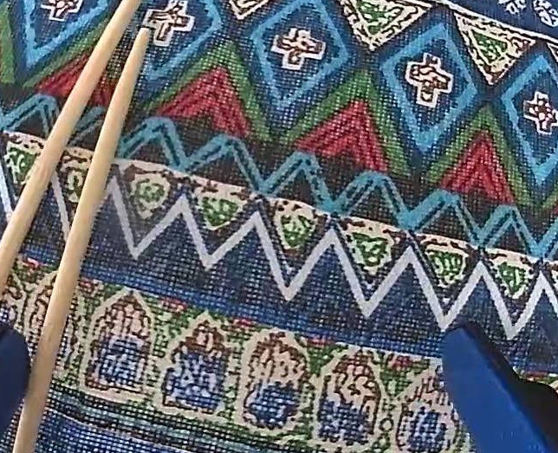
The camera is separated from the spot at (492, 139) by 136 mm.
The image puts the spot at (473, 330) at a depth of 107 mm.
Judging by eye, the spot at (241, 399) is 113 mm from the camera.
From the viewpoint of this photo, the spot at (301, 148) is 130 mm away.
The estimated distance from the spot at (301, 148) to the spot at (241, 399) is 61 mm.
